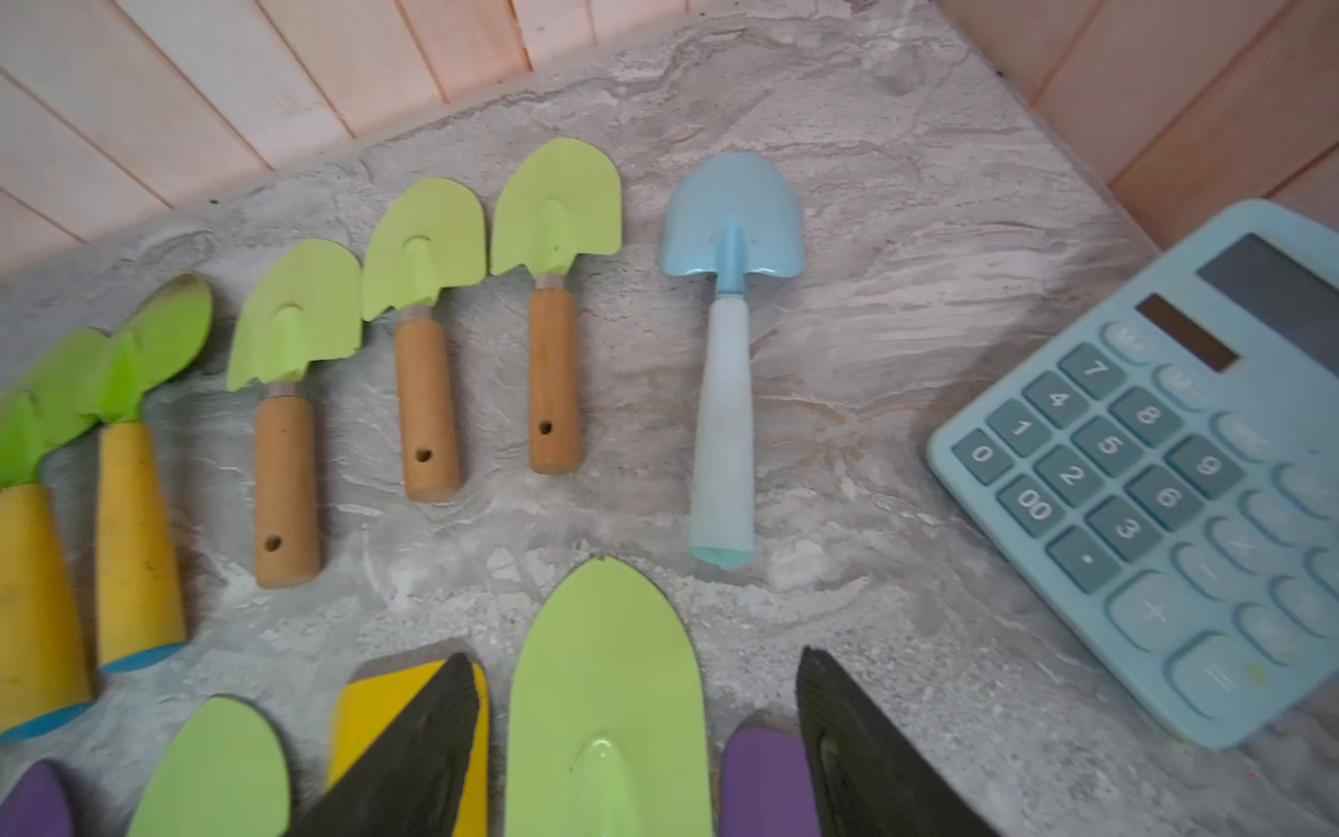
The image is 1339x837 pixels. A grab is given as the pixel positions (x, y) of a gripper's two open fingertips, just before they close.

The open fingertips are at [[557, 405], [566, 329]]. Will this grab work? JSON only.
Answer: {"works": false, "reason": "too_narrow"}

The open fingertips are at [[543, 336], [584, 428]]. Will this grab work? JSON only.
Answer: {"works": false, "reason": "too_narrow"}

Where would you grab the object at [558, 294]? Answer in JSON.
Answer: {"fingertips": [[518, 383], [606, 372]]}

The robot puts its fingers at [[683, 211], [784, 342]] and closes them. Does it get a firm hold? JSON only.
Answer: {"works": false, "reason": "finger_hits_object"}

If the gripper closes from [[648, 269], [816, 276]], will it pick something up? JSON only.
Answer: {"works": true}

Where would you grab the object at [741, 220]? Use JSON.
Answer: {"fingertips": [[687, 328], [769, 330]]}

